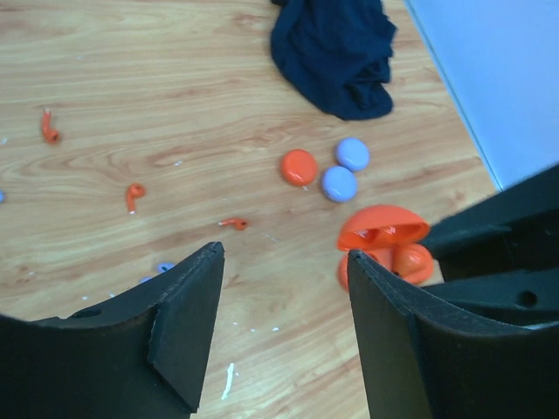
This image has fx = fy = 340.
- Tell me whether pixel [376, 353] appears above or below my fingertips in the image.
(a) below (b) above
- (a) below
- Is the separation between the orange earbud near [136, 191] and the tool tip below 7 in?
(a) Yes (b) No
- (b) No
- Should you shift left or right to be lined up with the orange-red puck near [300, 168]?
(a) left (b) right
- (b) right
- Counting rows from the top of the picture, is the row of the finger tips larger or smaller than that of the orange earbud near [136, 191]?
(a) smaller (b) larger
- (b) larger
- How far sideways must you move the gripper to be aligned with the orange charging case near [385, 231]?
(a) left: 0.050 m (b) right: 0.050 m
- (b) right: 0.050 m
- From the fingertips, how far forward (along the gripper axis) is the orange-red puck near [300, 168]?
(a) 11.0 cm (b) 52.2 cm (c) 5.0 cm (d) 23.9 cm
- (d) 23.9 cm
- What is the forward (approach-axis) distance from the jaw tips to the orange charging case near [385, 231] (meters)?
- 0.019 m.
